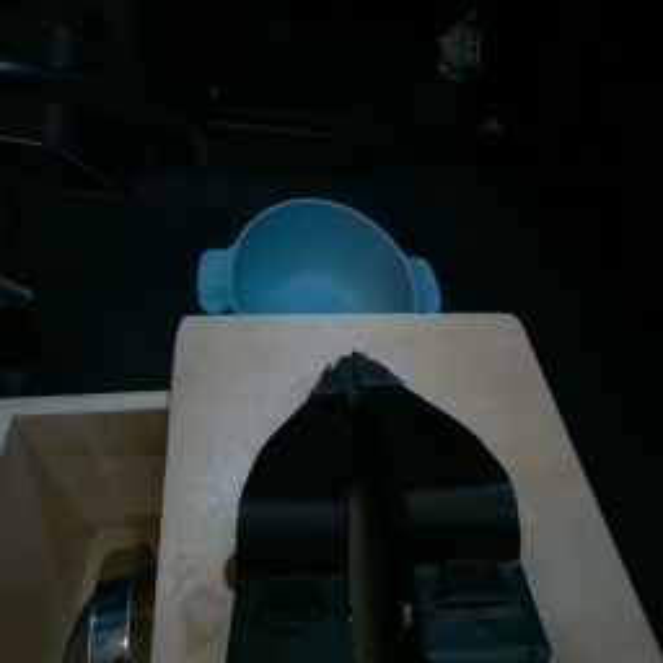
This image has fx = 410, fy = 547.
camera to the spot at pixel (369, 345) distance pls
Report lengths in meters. 0.118 m.
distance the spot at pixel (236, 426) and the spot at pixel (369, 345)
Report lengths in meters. 0.041 m.
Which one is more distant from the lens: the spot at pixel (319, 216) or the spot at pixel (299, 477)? The spot at pixel (319, 216).
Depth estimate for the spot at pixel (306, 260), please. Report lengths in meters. 0.226 m.
